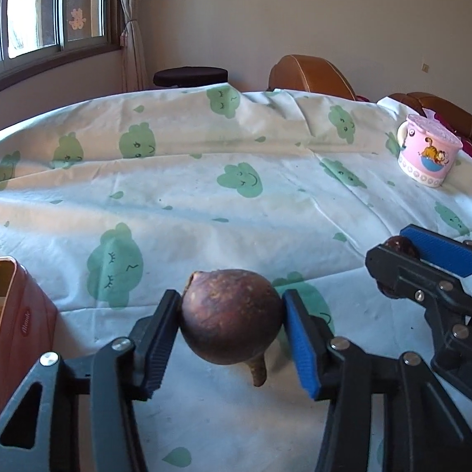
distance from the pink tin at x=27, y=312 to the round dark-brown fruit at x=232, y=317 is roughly 11 cm
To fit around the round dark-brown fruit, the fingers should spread 4 cm.
